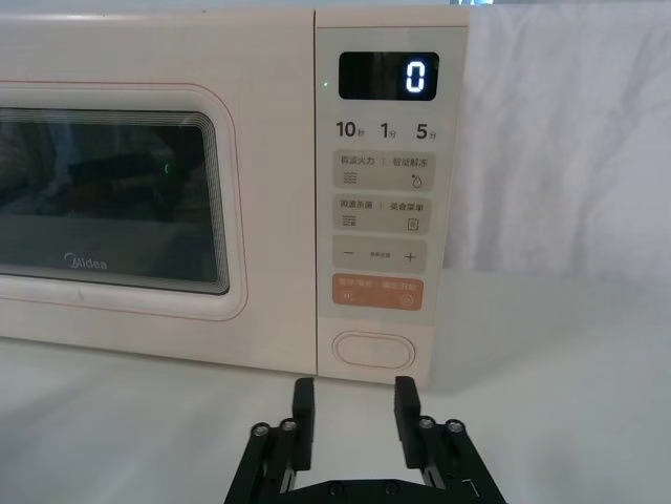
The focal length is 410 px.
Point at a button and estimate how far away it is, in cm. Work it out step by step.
Location: (373, 351)
Opposite edges: (332, 346), (415, 354)
Span in pixels = √((415 - 332)² + (354 - 346)²) = 83 px
Physical span ≈ 5.8 cm
Depth = focal length × physical span / span in pixels = 410 × 5.8 / 83 = 28.7 cm
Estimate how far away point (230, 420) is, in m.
0.281
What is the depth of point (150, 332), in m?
0.317
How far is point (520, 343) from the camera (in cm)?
36.9
